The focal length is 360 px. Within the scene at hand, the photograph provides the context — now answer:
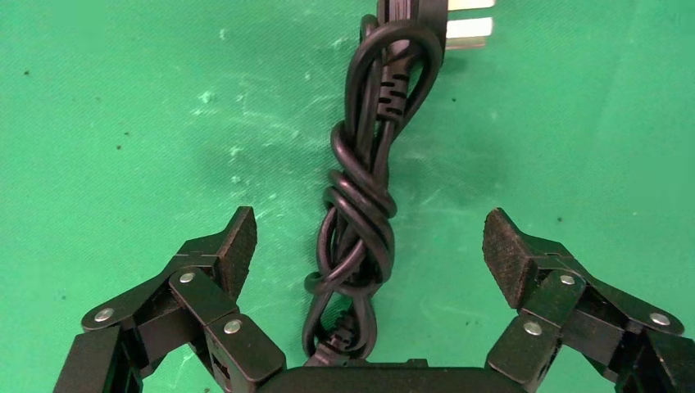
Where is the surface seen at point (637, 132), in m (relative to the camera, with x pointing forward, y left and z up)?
(0.178, -0.146, 0.035)

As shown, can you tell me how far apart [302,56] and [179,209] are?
102 millimetres

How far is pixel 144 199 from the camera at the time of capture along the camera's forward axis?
0.188 meters

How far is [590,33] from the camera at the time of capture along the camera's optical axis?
0.546 ft

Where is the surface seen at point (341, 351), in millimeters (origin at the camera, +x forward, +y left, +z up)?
(187, 4, -79)

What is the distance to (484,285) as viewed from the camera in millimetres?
200

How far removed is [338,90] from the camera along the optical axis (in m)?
0.174

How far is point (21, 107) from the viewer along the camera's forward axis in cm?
17.5

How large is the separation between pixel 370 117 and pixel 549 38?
99 mm

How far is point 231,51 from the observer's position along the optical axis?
0.555ft

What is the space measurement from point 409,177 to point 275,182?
2.72 inches

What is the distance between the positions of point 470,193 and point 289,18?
12.4 centimetres

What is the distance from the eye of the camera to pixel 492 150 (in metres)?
0.180

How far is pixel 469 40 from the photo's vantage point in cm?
16.7

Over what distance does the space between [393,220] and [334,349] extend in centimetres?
7.5

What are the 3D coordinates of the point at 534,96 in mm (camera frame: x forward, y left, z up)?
(173, -91, 51)

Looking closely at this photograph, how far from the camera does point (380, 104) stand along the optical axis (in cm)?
14.5

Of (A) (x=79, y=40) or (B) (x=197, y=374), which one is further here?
(B) (x=197, y=374)

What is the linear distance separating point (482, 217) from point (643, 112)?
3.68 inches
